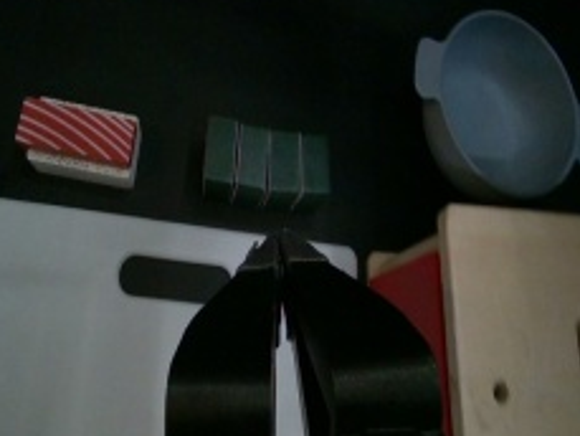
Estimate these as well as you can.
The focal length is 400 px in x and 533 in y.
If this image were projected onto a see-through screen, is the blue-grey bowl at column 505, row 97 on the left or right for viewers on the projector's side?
right
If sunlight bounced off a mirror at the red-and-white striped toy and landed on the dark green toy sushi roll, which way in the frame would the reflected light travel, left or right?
right
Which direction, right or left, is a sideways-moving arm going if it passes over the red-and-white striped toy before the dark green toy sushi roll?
right
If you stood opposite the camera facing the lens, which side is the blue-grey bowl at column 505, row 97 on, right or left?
left
